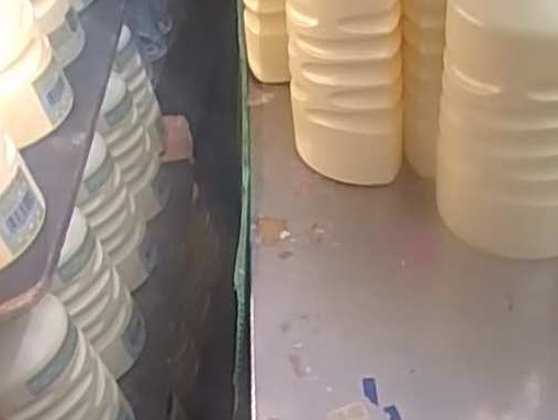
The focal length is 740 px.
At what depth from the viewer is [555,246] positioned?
0.486 m

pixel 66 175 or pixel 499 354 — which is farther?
pixel 66 175

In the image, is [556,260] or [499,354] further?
[556,260]

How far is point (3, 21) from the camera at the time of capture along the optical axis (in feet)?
1.831

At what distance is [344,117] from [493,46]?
0.476 ft

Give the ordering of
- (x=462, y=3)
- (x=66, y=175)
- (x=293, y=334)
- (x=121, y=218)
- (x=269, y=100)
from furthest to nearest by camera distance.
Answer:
1. (x=121, y=218)
2. (x=269, y=100)
3. (x=66, y=175)
4. (x=293, y=334)
5. (x=462, y=3)

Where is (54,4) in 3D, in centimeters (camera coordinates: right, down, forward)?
(-19.4, -17.9, 67.4)

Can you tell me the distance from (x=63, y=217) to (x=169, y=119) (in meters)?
0.519

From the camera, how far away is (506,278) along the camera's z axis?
1.599 ft

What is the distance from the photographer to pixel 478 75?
16.70 inches

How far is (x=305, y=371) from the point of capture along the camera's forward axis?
44.7cm

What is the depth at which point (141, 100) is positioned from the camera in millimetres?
930

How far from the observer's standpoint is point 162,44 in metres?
1.282

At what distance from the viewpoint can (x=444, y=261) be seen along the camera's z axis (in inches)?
19.81

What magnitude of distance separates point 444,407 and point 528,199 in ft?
0.474

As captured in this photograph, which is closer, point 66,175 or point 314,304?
point 314,304

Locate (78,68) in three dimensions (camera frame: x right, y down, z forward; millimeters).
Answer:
(-178, -126, 688)

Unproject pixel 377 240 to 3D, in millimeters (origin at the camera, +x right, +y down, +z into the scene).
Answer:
(72, 22, 528)

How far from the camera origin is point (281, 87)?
2.174 feet

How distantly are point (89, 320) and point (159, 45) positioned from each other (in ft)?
2.236

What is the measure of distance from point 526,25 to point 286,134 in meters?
0.264

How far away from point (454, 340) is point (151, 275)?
0.499m

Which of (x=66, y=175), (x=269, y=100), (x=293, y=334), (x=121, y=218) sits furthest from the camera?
(x=121, y=218)
